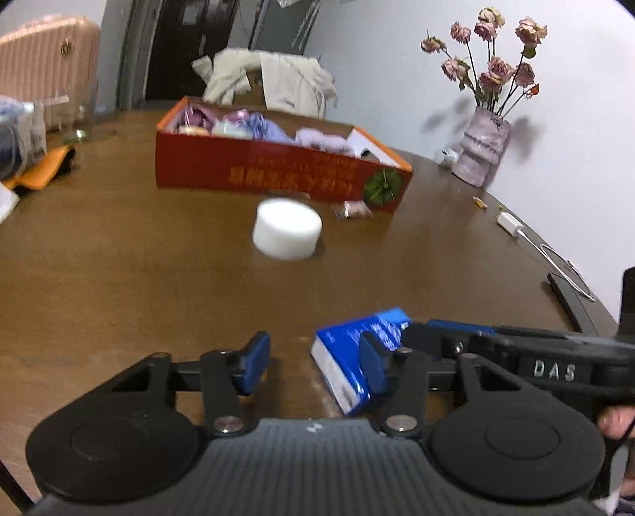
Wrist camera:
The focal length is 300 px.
Query: To get the vase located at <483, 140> sharp after focusing on the white foam cylinder located at <287, 228>, would the focus have to move closer in?
Result: no
Query: Going to the white foam cylinder located at <287, 228> after the vase, would the gripper head left or right?
Result: left
Query: Cutting a taut straight cable from the camera to each object, which object, the white foam cylinder located at <287, 228> or the vase, gets the longer cable?
Result: the vase
Query: Suppose a toss meant for the vase hit the white foam cylinder located at <287, 228> instead. Did it go wide to the left or right of the target, as seen by the camera?
Result: left
